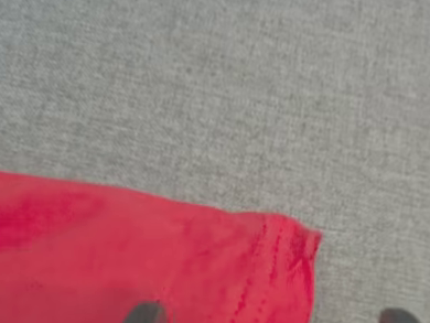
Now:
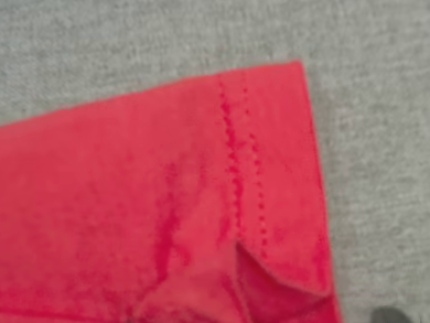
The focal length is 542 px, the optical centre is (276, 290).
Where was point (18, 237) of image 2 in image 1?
out of view
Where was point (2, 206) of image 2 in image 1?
out of view
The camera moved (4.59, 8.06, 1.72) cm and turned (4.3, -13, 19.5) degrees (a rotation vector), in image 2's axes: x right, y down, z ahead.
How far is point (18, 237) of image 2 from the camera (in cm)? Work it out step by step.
Same point in image 1: out of view, so can't triangulate
Estimated depth ≈ 10.3 cm
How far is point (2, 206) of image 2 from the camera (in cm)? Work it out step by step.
Same point in image 1: out of view, so can't triangulate
Estimated depth ≈ 10.4 cm
